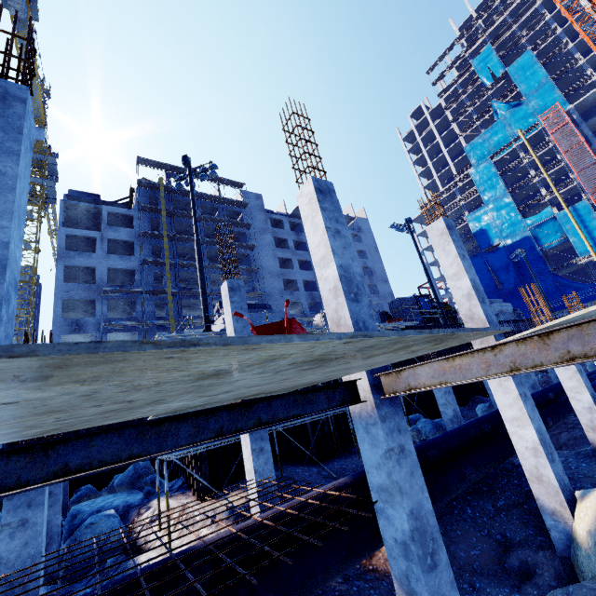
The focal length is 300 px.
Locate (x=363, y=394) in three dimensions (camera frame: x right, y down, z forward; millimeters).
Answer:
(1084, 1592, 4922)

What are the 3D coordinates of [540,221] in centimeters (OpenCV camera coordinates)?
(4053, -1283, 4978)

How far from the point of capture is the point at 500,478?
9.55m

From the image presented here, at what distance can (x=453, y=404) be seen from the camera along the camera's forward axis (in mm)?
13953

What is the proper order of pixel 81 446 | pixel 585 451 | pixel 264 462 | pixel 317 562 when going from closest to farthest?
pixel 81 446, pixel 317 562, pixel 264 462, pixel 585 451

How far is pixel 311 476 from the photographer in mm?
11703

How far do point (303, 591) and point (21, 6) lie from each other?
57.6 metres

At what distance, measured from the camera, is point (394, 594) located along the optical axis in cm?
666

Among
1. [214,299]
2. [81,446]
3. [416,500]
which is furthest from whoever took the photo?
[214,299]

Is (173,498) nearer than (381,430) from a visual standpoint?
No

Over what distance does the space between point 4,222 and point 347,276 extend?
4697 mm

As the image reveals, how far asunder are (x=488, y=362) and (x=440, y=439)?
21.6 feet

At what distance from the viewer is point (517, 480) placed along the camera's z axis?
30.6ft

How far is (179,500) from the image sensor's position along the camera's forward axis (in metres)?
11.3

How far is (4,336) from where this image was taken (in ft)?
9.34

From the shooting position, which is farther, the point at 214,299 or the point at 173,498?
the point at 214,299

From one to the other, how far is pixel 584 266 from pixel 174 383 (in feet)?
225

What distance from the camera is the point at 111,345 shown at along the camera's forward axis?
0.57 m

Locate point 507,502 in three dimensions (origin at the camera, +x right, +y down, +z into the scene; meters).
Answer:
(6.15, 6.01, 8.77)

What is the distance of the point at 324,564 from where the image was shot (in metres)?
5.31

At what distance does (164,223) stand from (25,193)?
1505 inches

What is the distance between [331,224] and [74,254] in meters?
38.0

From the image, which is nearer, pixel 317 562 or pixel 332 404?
pixel 332 404
